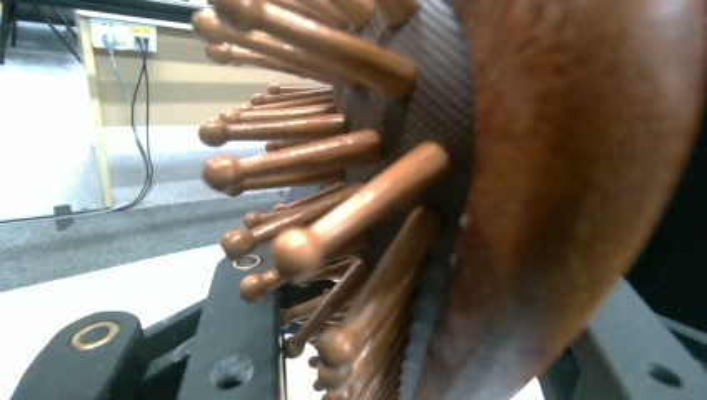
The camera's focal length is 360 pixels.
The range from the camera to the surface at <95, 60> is 112 centimetres.
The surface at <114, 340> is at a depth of 6 centimetres.
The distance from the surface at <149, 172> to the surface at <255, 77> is 56 centimetres.
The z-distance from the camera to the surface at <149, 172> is 141 centimetres.
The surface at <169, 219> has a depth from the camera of 141 centimetres.
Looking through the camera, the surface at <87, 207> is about 137 centimetres away.
